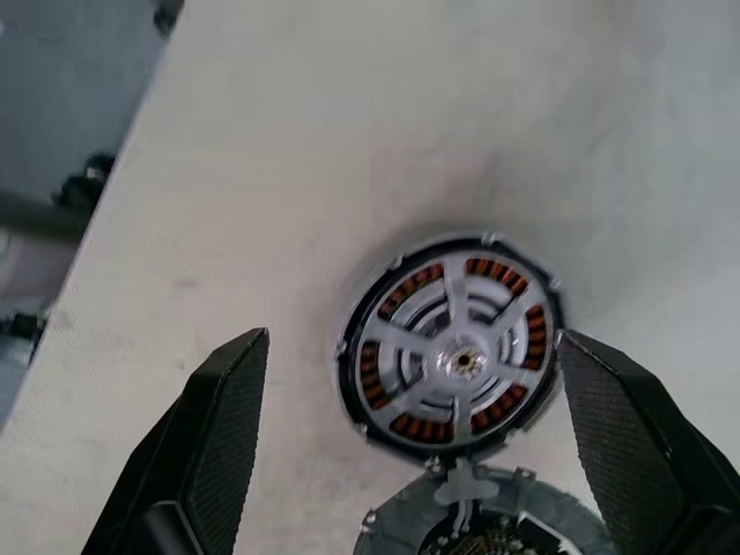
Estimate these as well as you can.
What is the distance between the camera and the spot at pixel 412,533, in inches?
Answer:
5.3 inches
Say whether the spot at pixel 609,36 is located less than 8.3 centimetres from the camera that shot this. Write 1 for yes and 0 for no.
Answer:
0
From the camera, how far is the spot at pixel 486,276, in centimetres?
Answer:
16.4 centimetres
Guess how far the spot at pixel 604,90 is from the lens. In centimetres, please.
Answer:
21.1 centimetres
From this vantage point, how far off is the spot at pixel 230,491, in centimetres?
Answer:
7.6 centimetres
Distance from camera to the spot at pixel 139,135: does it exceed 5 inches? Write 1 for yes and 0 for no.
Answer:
1
